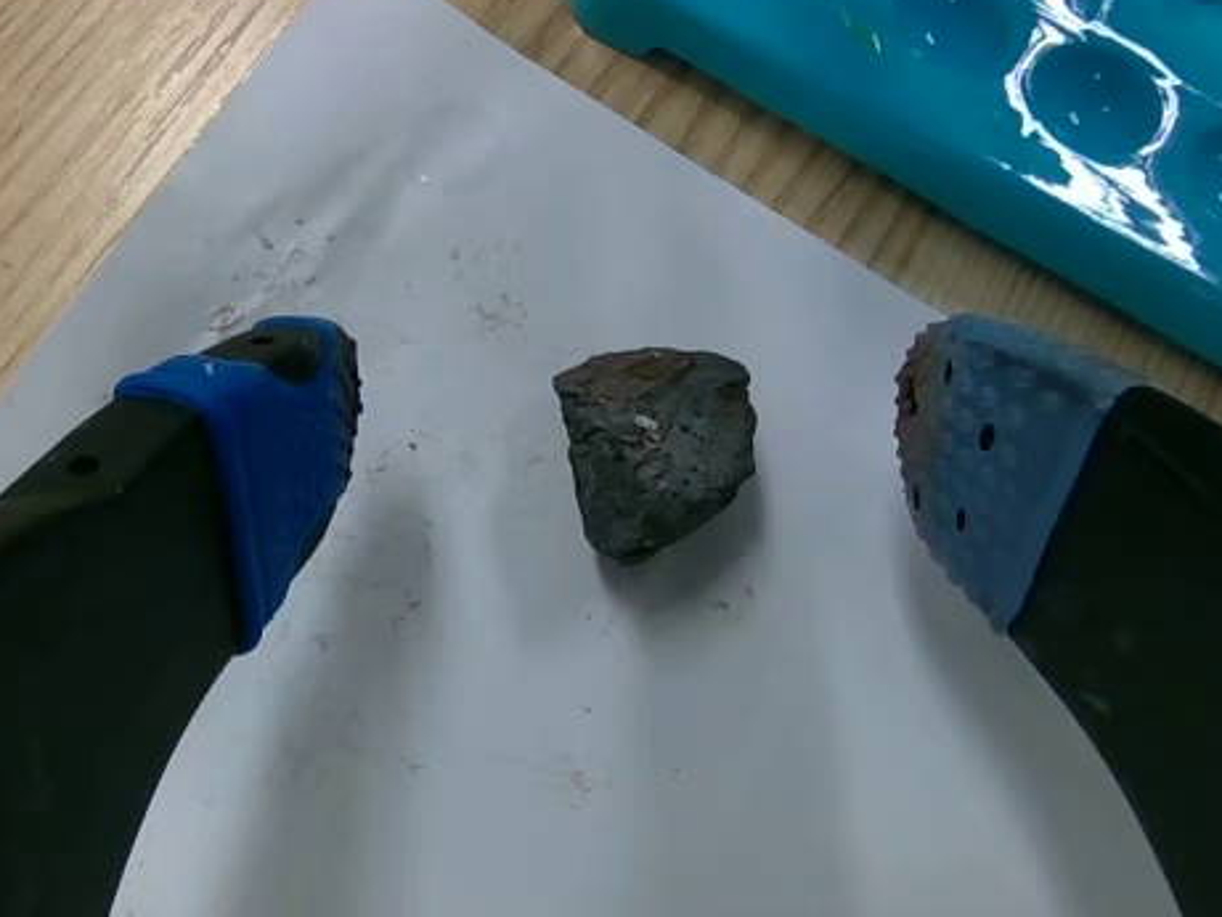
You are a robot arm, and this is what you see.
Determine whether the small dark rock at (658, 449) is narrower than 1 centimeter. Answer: nope
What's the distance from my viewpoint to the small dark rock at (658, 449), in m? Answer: 0.12 meters
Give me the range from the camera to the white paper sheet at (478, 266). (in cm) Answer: 14 centimeters
